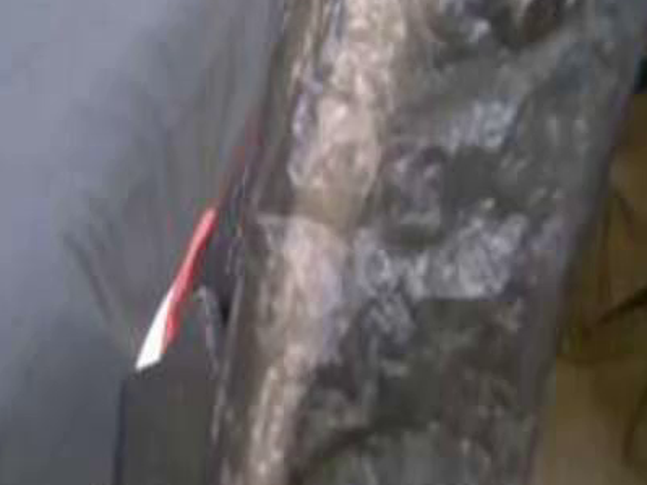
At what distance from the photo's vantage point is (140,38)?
473mm

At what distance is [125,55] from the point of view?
0.457 m

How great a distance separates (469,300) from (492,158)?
0.39 inches

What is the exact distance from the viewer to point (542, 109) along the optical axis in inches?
3.09

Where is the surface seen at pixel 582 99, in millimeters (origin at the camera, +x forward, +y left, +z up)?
(80, -23, 10)

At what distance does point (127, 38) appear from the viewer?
1.539 feet

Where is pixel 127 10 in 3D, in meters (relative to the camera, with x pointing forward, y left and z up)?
(0.487, 0.121, 0.107)

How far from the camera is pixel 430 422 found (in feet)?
0.247

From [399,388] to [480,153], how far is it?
0.058 feet

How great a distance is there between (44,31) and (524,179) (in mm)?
433

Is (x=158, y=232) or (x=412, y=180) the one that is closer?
(x=412, y=180)

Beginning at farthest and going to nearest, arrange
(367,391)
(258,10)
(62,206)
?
(258,10) → (62,206) → (367,391)

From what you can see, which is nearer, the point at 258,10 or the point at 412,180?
the point at 412,180

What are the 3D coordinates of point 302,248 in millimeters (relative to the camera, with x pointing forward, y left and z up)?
(77, 2, -1)

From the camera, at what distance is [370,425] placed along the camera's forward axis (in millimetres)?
75

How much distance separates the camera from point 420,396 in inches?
2.97

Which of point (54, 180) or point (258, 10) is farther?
point (258, 10)

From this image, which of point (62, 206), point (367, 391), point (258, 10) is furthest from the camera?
point (258, 10)

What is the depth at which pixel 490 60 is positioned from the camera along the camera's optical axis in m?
0.078

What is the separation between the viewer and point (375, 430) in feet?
0.246
